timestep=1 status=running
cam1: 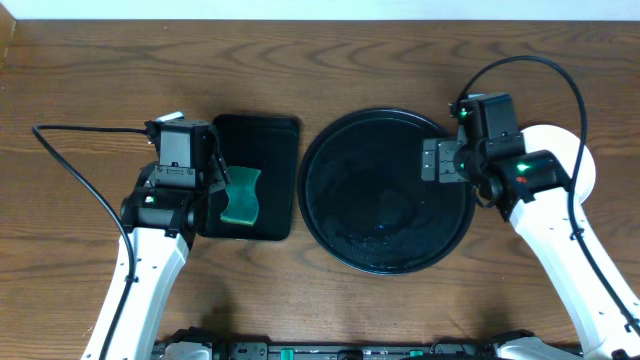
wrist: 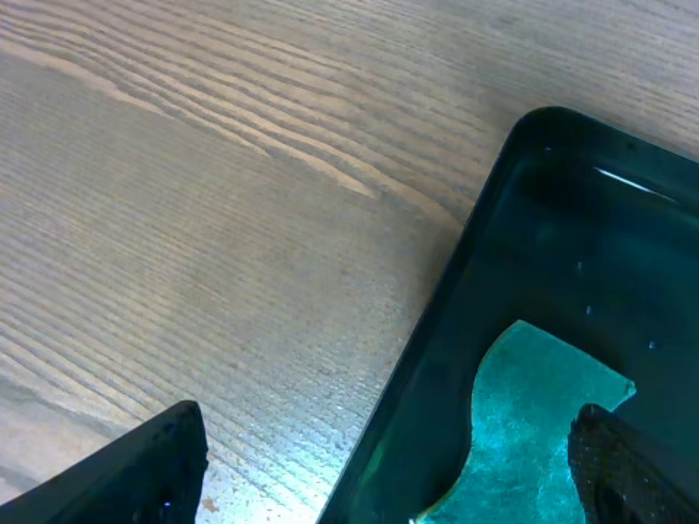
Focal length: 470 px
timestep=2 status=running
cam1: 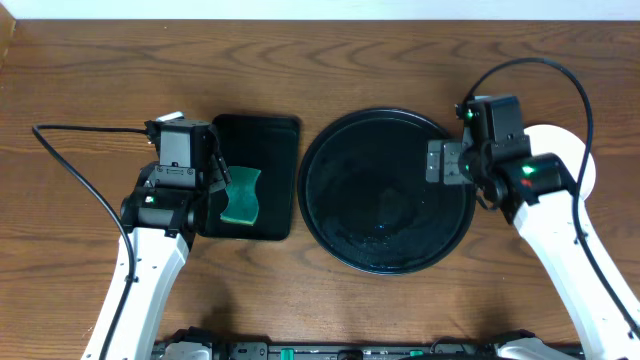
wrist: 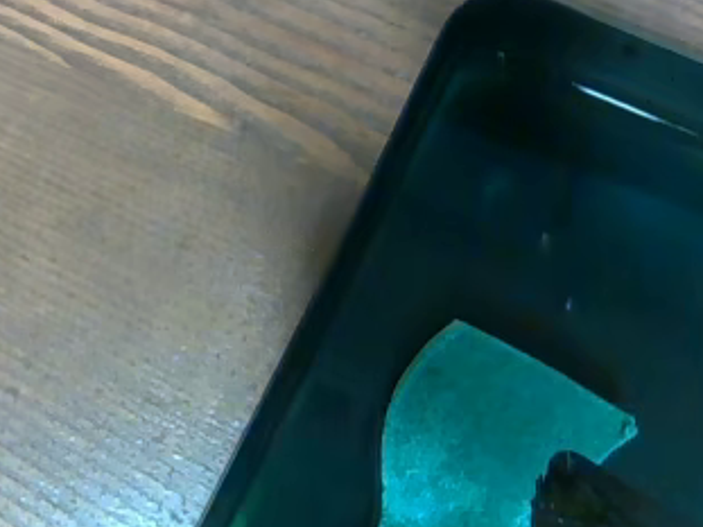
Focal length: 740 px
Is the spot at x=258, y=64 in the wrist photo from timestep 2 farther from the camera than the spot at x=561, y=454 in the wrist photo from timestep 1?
yes

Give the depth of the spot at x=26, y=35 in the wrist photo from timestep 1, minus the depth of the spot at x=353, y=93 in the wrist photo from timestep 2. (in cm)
7.4 cm

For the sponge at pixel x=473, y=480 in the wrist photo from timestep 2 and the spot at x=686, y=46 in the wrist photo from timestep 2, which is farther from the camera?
the spot at x=686, y=46 in the wrist photo from timestep 2

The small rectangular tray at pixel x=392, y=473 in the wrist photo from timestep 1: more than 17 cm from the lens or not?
yes

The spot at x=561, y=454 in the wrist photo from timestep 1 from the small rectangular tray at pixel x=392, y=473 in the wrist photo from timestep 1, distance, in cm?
8.8 cm

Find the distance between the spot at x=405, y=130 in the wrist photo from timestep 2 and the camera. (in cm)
28.0 cm

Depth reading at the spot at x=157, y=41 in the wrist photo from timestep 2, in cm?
29.8 cm

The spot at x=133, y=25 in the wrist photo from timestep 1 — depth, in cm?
36.0 cm

